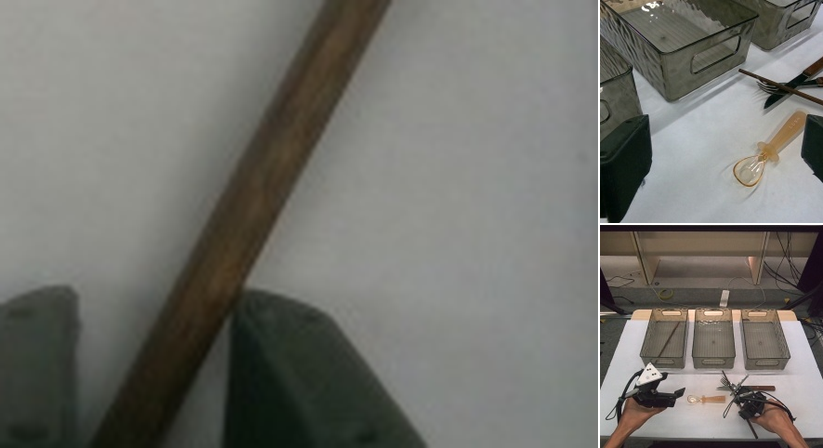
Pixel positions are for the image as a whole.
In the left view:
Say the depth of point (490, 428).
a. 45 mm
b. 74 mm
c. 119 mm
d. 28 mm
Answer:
c
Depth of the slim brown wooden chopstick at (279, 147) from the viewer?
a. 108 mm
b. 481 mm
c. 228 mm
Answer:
a
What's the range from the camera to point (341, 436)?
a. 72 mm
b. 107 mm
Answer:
a
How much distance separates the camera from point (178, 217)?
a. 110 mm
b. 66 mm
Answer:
a
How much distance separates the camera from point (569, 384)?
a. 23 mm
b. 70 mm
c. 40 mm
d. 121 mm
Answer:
d
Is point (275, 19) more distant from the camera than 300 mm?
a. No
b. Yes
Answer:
a
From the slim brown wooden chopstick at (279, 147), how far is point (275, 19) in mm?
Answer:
15 mm
